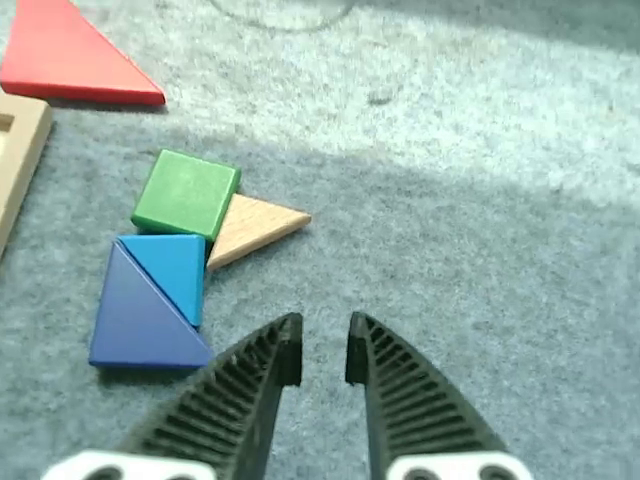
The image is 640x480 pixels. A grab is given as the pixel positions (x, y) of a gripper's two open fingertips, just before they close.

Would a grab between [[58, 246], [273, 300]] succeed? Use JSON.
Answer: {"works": true}

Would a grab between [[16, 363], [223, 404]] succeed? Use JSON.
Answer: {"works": false, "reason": "slips"}

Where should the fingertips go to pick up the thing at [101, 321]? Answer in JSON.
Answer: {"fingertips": [[100, 236], [236, 296]]}

